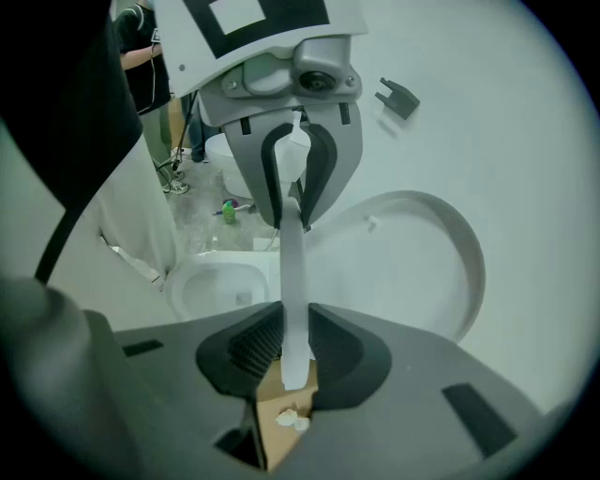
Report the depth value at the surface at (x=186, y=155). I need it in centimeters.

116.1 cm

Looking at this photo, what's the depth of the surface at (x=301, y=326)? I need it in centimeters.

10.3 cm

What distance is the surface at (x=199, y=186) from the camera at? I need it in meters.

1.075 m

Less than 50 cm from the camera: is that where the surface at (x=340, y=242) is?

yes

